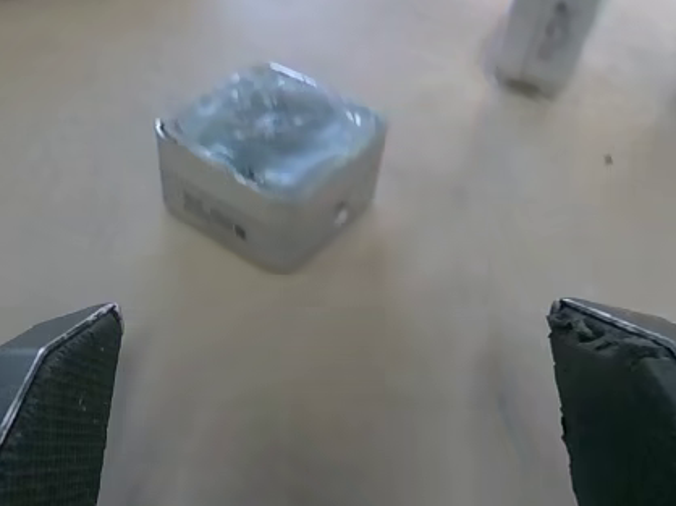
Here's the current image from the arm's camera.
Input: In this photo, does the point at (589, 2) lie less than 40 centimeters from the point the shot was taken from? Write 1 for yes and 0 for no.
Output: 1
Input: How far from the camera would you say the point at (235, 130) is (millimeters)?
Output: It's roughly 142 millimeters from the lens.
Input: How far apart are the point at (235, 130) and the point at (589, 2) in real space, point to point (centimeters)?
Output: 11.6 centimeters
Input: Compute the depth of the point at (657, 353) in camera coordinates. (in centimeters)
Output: Close to 7.6 centimeters.
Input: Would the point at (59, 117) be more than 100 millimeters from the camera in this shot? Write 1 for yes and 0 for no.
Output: 1
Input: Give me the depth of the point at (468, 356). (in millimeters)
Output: The point at (468, 356) sits about 128 millimeters away.
